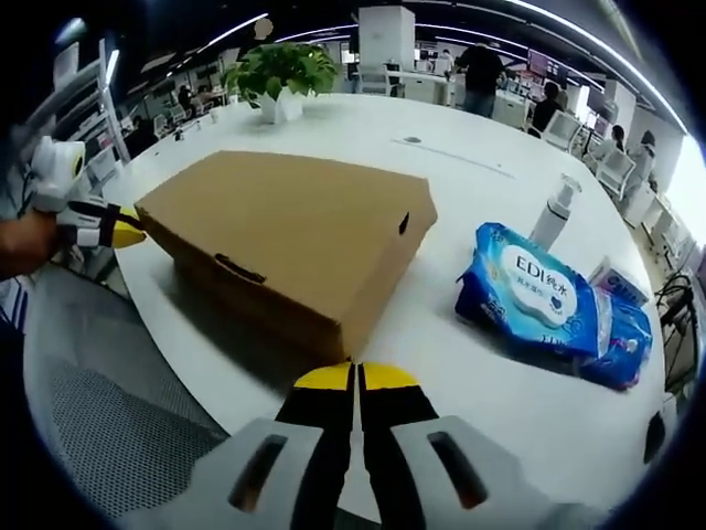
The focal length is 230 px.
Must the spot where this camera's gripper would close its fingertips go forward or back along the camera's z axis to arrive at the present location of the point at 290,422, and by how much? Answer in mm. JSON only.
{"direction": "back", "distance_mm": 66}

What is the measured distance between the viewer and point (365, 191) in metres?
0.165

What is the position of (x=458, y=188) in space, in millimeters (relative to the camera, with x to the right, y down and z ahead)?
(173, -121, 344)

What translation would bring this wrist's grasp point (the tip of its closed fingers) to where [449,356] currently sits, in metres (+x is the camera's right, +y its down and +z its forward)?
(0.071, 0.026, 0.049)

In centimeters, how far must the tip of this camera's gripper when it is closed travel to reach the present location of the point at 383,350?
6.2

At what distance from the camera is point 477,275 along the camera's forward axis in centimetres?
17.3

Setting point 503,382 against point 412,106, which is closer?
point 503,382

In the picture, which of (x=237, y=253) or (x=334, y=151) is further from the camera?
(x=334, y=151)

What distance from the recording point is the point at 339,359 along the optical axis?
0.363 feet

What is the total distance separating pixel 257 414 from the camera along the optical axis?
147 millimetres

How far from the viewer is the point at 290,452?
1.82 inches

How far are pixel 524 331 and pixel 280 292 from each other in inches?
7.60

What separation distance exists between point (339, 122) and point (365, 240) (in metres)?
0.624

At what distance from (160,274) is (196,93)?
6.569m

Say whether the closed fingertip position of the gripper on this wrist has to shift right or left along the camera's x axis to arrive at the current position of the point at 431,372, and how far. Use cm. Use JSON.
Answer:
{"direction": "right", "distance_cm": 5.3}

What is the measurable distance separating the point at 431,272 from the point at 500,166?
377 mm

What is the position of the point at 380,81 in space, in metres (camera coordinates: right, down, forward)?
(0.364, -2.506, 2.510)

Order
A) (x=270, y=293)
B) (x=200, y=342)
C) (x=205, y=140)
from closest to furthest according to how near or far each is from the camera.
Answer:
(x=270, y=293)
(x=200, y=342)
(x=205, y=140)

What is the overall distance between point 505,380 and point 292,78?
2.589 feet

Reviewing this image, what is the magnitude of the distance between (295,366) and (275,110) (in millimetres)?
749

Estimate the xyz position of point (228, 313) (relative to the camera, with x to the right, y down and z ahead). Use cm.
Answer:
(-12.9, 5.3, 21.1)

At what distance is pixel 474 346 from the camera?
179 mm

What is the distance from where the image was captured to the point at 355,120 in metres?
0.601

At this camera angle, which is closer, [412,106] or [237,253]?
[237,253]

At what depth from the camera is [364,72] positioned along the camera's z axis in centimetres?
249.3

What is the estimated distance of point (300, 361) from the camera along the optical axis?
0.592 ft

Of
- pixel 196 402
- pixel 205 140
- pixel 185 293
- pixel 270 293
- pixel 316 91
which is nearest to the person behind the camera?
pixel 270 293
